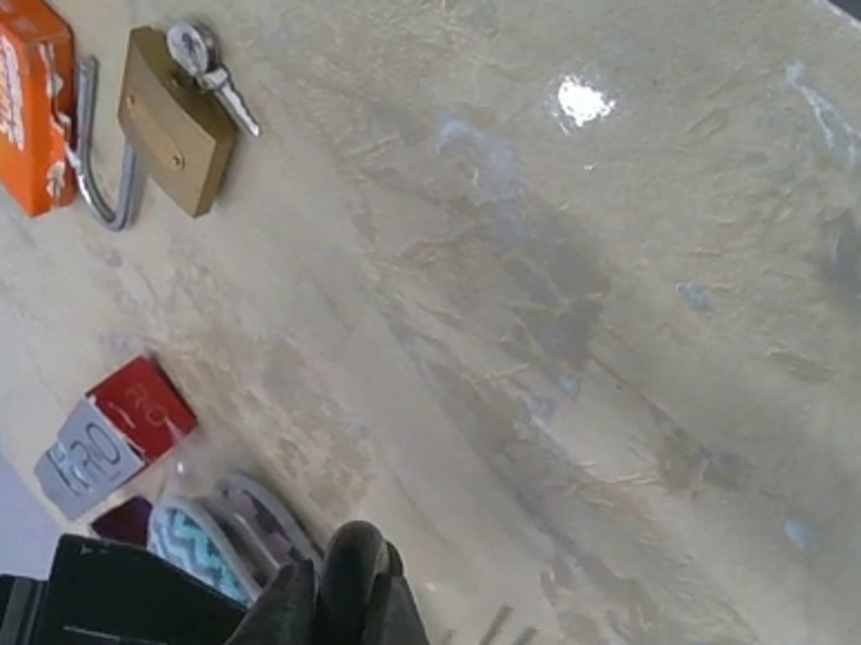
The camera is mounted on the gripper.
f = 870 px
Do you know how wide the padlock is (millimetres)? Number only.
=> 56
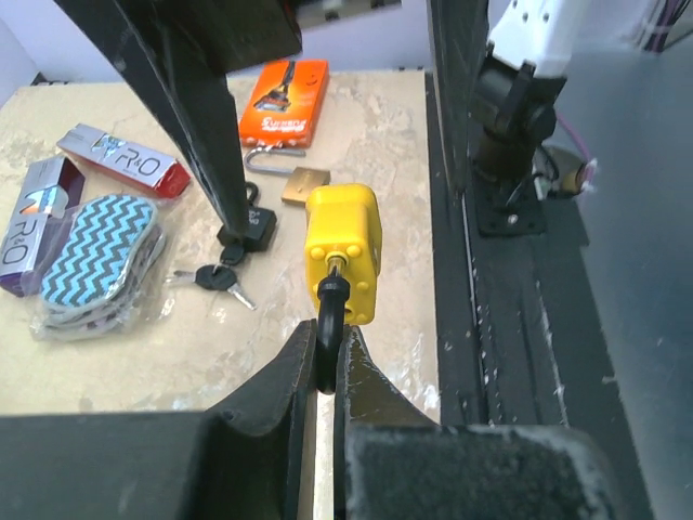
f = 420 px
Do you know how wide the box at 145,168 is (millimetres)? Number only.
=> 50
